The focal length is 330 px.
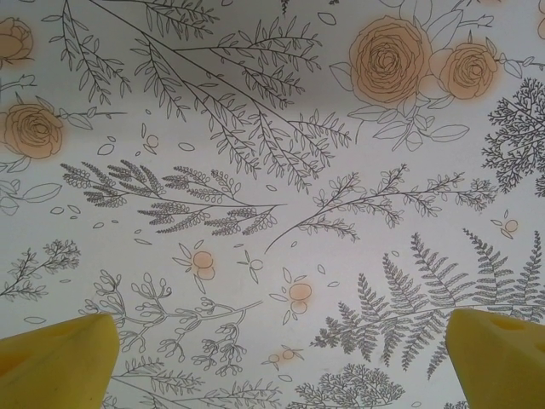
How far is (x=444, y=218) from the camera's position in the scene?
0.183 metres

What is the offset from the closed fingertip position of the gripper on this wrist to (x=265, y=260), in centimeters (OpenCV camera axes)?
(-0.7, -0.4, 9.0)

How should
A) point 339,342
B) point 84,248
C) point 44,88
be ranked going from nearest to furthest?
point 44,88
point 84,248
point 339,342

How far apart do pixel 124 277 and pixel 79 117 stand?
0.283 feet

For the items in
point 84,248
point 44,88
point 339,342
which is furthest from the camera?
point 339,342

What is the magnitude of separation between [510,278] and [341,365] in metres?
0.115

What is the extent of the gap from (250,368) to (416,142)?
6.40 inches

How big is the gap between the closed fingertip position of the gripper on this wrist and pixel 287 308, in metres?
0.103

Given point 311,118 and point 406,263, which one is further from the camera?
point 406,263

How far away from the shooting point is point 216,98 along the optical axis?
6.28 inches

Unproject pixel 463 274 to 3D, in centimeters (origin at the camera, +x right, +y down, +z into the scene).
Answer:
(11.1, 4.1, 19.3)

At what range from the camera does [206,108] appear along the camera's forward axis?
161 mm

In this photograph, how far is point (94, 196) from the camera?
16.9 centimetres

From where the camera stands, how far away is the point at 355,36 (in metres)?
0.155

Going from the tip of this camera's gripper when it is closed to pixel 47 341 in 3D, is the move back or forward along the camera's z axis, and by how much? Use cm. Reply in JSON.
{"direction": "back", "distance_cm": 2.0}

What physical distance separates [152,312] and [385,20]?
0.195m

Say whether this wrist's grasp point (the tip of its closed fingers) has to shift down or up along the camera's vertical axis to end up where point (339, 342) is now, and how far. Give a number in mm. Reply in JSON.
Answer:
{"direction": "down", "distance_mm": 49}

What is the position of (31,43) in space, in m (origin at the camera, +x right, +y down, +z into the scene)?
(-0.111, -0.073, 0.149)

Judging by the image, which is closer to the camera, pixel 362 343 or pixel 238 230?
pixel 238 230

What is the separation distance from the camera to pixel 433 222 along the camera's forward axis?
0.183m

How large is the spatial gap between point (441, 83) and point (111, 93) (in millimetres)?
161

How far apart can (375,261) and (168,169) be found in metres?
0.123

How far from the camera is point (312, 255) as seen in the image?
0.185 m

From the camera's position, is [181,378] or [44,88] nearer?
[44,88]

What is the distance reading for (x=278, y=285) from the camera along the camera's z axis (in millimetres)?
189

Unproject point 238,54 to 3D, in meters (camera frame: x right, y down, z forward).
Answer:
(-0.018, -0.071, 0.155)

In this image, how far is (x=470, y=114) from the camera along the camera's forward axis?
168 mm
